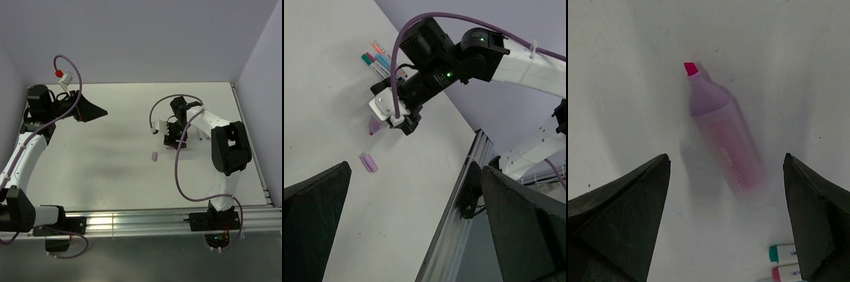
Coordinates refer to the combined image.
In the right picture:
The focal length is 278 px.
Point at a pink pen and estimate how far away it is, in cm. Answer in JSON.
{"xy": [721, 135], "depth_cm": 15.7}
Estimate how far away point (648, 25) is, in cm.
12.9
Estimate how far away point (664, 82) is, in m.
0.146
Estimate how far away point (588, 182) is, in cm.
18.9
